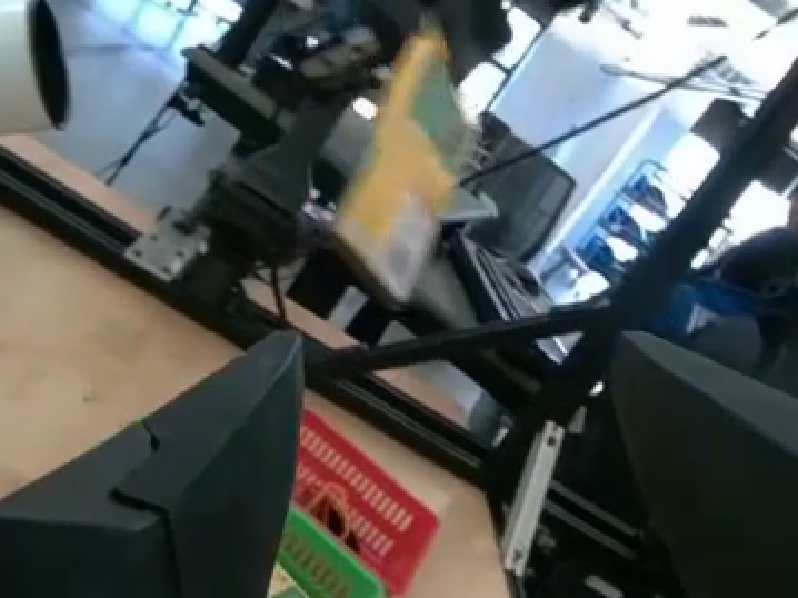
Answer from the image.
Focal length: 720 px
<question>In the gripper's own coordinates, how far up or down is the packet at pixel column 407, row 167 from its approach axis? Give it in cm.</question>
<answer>down 2.5 cm</answer>
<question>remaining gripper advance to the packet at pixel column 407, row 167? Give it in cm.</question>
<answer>20.2 cm</answer>
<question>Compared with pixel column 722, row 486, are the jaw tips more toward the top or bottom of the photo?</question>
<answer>top</answer>
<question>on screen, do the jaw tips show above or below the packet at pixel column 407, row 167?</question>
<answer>below</answer>
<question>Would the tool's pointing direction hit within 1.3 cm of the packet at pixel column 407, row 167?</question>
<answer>no</answer>
